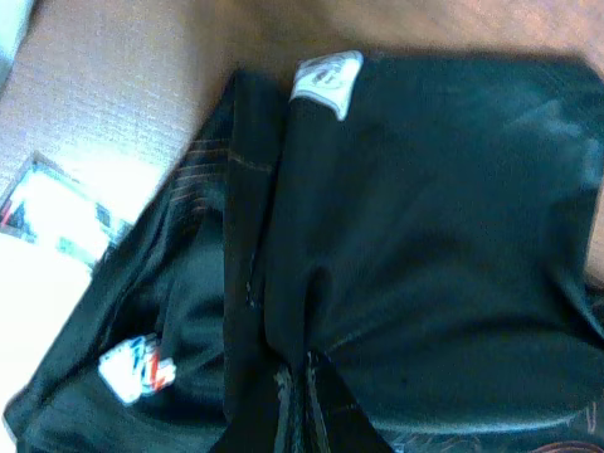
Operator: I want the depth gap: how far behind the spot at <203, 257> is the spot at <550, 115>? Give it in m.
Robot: 0.029 meters
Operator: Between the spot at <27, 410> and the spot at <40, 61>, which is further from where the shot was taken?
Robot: the spot at <27, 410>
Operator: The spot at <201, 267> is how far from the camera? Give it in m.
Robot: 0.175 meters
